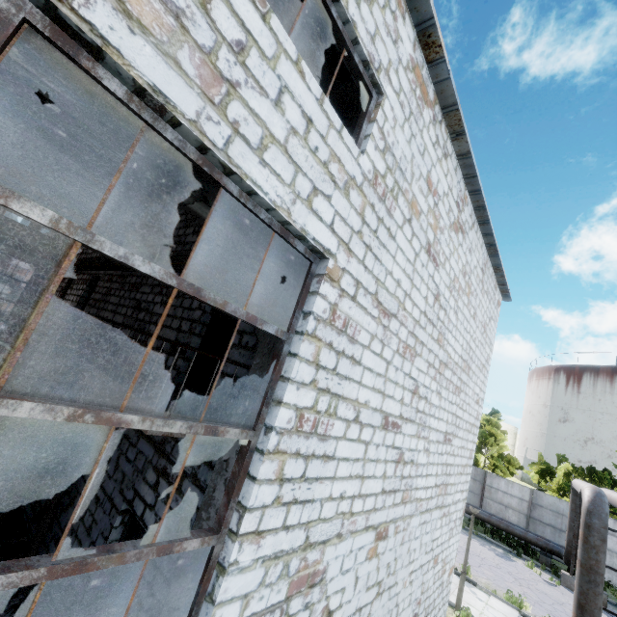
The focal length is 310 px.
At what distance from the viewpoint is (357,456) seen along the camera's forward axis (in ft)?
14.8

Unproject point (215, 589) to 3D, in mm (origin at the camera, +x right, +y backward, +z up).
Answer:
(-856, -2838, -2585)

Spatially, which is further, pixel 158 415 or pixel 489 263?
pixel 489 263

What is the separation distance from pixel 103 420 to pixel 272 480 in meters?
1.81

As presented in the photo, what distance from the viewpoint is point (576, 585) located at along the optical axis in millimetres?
8656

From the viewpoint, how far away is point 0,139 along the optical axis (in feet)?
42.8

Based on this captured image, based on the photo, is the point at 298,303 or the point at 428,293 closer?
the point at 298,303

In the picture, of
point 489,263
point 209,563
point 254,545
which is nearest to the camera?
point 209,563

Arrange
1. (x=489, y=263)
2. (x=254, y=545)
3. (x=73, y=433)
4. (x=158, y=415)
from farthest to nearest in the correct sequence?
(x=489, y=263), (x=73, y=433), (x=254, y=545), (x=158, y=415)

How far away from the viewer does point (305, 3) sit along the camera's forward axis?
16.2 ft

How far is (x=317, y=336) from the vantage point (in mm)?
3564

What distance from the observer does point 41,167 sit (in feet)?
46.3

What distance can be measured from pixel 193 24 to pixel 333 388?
3.64 m

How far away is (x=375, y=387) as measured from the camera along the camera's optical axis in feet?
15.6

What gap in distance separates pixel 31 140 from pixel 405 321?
54.0 ft

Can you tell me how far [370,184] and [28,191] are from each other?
60.8ft

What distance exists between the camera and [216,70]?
2.35 metres

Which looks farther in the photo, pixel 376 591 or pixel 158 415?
pixel 376 591

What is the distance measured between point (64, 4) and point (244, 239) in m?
2.35

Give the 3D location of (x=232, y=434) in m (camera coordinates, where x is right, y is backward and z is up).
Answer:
(-0.72, -2.95, -1.20)

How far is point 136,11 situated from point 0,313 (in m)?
46.3

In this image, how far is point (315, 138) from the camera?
10.7 feet

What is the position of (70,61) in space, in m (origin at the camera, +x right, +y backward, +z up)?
(-1.43, -1.86, 1.49)
